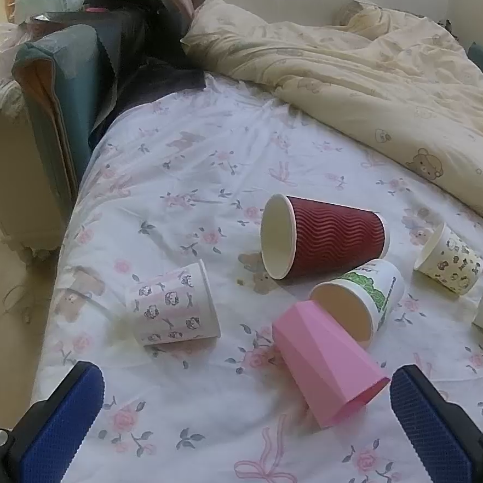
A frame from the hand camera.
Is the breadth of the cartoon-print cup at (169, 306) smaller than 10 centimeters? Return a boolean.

True

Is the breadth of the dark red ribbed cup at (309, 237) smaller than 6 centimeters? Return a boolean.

False

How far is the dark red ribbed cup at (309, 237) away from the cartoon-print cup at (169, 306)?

Approx. 142 millimeters.

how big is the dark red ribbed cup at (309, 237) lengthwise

Approx. 140 millimeters.

